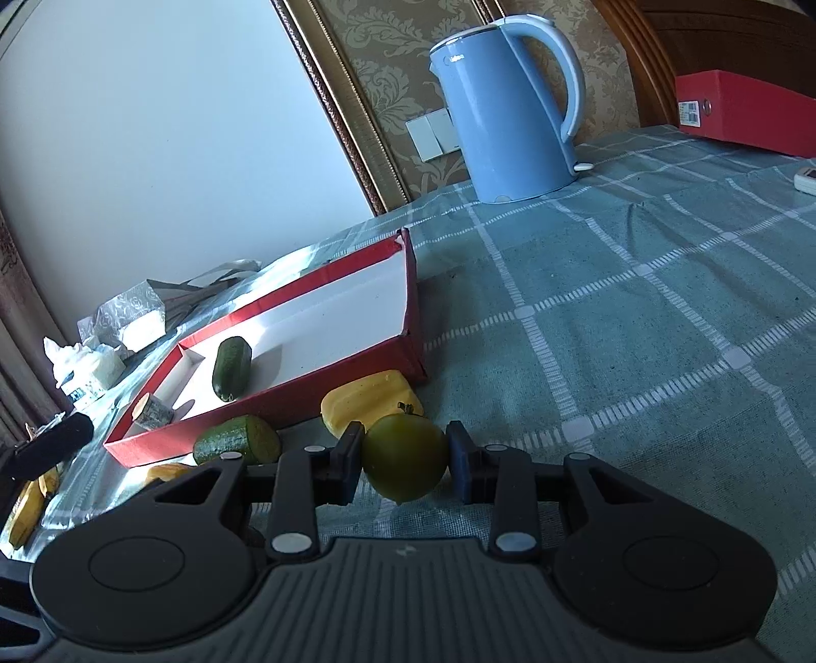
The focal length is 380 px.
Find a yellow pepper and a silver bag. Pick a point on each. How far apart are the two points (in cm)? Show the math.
Yellow pepper: at (373, 403), depth ≈ 19.0 cm
Silver bag: at (133, 311), depth ≈ 62.4 cm
Difference across the image ≈ 53.5 cm
Depth difference = 62.4 - 19.0 = 43.4 cm
Distance = √(difference across the image² + depth difference²) = √(53.5² + 43.4²) = 68.9 cm
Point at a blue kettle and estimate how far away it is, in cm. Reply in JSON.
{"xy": [510, 102], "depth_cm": 37.8}
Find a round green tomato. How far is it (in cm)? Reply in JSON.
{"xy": [403, 449], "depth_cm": 11.9}
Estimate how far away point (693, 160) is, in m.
0.338
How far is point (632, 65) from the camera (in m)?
0.531
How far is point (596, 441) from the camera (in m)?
0.139
